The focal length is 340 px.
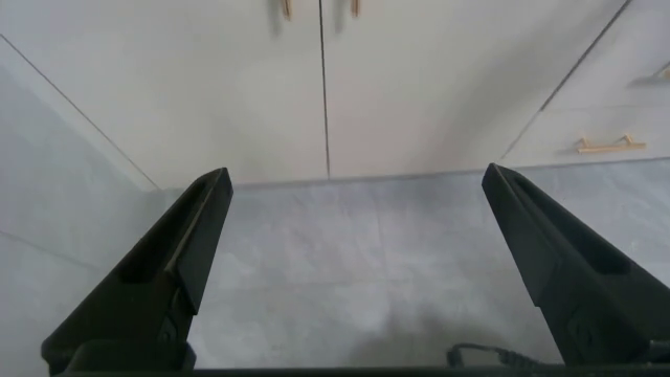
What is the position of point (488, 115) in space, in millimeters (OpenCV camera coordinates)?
(297, -147, 645)

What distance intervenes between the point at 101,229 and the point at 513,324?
2.916 ft

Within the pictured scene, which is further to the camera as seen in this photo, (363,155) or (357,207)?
(357,207)

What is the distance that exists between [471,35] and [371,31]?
0.145 meters

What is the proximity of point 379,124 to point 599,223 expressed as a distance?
2.236ft

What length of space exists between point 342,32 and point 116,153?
0.488 m

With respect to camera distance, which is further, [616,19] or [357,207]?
[357,207]

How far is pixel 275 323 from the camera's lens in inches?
30.53

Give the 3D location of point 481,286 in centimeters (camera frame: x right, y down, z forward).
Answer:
(35.4, 22.3, 80.8)

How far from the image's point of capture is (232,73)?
1.634 ft

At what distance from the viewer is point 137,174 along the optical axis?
28.37 inches

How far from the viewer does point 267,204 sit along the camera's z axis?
2.933 feet

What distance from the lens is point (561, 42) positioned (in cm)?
50.2

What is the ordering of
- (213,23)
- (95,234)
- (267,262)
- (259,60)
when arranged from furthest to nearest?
(267,262), (95,234), (259,60), (213,23)

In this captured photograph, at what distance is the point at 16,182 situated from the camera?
46.7 centimetres

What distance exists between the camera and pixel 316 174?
0.777 m

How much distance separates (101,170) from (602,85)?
3.051 ft

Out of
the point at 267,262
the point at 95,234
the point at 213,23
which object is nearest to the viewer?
the point at 213,23

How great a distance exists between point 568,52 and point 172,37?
22.79 inches

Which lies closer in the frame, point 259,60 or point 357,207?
point 259,60

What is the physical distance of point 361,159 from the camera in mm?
743

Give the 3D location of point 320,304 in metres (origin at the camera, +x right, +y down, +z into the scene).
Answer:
(-0.027, 0.259, 0.793)

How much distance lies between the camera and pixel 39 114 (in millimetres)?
504
